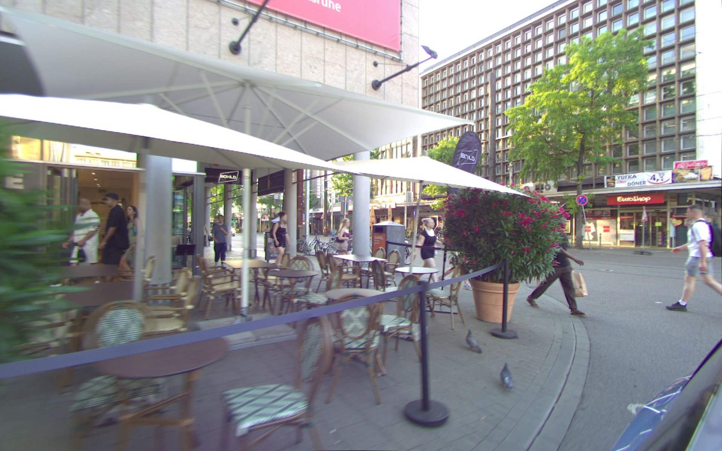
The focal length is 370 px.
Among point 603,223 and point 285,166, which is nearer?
point 285,166

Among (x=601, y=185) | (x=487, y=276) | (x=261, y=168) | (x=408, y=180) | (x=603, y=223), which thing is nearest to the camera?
(x=487, y=276)

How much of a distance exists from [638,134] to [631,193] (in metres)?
5.11

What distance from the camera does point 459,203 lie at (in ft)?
18.9

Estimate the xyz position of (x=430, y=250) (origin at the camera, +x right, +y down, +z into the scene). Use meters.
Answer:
(1.67, 0.62, 8.35)

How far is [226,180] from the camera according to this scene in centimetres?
1344

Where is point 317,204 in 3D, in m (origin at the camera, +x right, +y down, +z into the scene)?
(-6.48, -2.65, 62.67)

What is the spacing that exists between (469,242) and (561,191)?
2456 cm

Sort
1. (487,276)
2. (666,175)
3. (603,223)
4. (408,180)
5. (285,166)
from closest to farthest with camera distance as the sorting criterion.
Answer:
(487,276) < (285,166) < (666,175) < (603,223) < (408,180)

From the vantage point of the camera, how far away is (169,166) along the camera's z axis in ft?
46.6

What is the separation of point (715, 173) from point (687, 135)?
3.35 meters

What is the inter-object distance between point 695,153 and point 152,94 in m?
29.2

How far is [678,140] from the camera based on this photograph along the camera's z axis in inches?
893

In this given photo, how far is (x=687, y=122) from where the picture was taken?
874 inches

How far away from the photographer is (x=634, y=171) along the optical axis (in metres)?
22.9

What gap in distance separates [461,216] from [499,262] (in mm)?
895

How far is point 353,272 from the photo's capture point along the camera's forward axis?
23.7ft

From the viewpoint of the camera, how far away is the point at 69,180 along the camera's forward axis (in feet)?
27.1

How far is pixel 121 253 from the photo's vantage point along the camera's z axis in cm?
686

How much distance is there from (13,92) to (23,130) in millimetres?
563

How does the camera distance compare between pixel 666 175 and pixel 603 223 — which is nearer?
pixel 666 175

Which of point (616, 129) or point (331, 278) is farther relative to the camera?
point (616, 129)

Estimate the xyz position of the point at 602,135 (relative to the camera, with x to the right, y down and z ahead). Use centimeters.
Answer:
(1528, -509, 2316)
